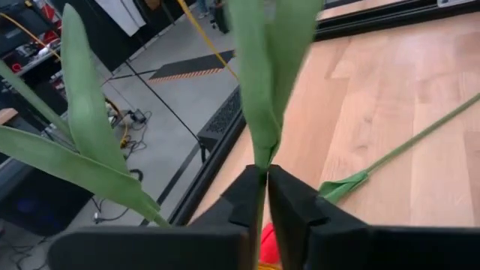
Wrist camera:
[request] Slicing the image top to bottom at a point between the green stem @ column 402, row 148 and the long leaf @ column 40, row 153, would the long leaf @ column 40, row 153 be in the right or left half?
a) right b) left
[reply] b
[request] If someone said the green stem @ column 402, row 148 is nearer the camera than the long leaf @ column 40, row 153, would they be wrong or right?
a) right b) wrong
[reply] b
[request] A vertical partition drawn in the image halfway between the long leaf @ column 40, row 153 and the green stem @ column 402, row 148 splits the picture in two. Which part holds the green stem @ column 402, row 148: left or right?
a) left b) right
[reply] b
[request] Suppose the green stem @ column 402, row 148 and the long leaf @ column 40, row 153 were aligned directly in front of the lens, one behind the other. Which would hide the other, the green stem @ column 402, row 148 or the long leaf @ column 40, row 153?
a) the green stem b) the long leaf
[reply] b
